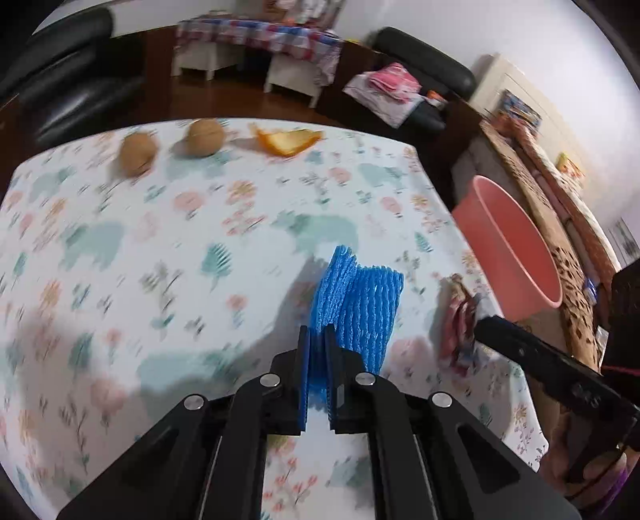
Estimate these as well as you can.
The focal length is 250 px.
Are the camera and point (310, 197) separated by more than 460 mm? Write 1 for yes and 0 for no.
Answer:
0
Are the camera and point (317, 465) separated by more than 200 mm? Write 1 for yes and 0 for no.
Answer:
0
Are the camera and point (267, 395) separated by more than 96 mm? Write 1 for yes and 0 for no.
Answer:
0
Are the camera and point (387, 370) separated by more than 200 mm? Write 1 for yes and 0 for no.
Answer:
0
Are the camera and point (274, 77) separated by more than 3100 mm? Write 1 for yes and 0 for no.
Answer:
0
